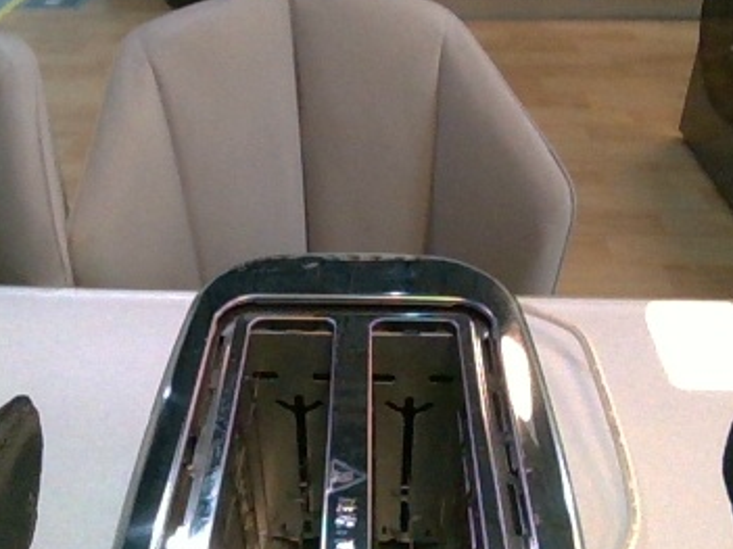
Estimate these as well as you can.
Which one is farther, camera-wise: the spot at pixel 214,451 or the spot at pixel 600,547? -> The spot at pixel 600,547
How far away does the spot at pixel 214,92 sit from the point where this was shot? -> About 0.831 m
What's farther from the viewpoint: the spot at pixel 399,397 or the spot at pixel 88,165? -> The spot at pixel 88,165
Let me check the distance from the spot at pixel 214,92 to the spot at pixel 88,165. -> About 0.147 m
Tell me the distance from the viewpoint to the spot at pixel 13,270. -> About 0.755 m
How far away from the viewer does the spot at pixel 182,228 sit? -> About 0.844 m
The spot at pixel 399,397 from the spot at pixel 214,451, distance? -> About 0.110 m
